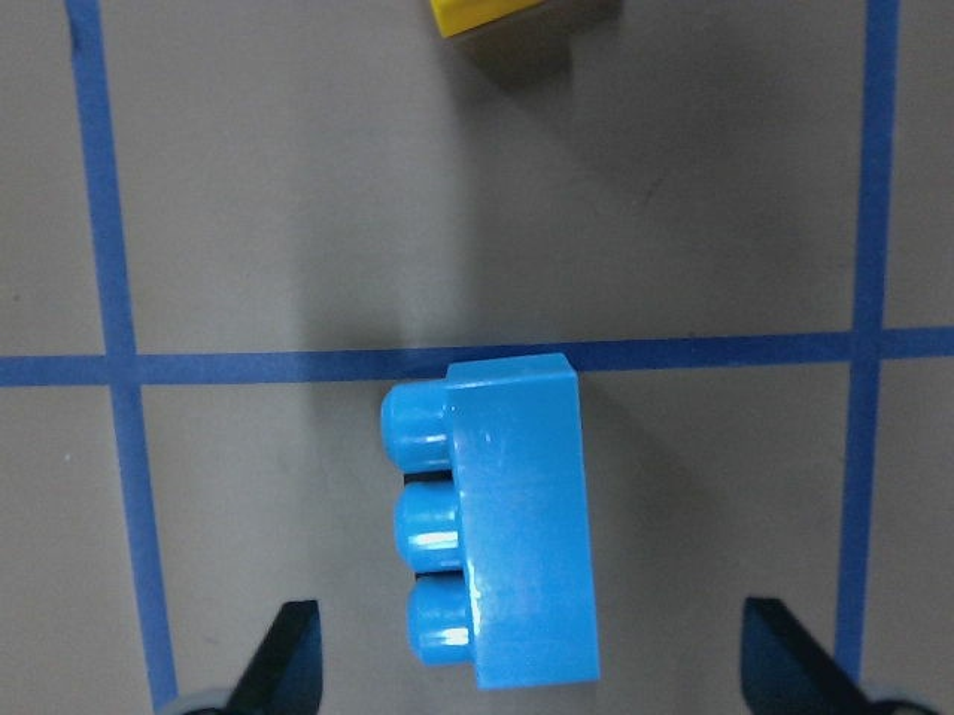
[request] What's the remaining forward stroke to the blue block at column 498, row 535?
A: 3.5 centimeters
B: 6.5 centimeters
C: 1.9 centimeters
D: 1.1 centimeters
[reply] A
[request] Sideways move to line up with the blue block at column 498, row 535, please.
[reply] 0.8 centimeters to the left
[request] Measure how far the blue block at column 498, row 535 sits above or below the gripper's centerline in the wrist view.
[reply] 0.4 centimeters up
